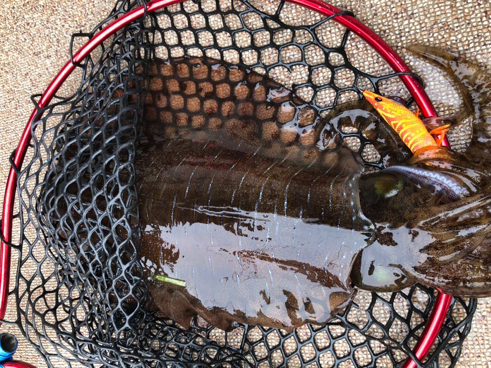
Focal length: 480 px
how far away is the orange egi lure from the camera in this shot
Roughly is fine. -> The depth is 43 cm.
Next, the distance between the orange egi lure at pixel column 405, row 123 and point column 389, row 142. Roughly is fine. -> Around 4 cm.
Calculate the distance from point column 471, row 229 to point column 290, row 294. Roughly is fine. -> That's roughly 16 cm.
point column 471, row 229 vs point column 215, row 290, which is further away -> Point column 215, row 290, by depth.
depth of point column 290, row 294
Roughly is fine. -> That's 43 cm.
Point column 389, row 142 — depth? Roughly is fine. -> Close to 47 cm.
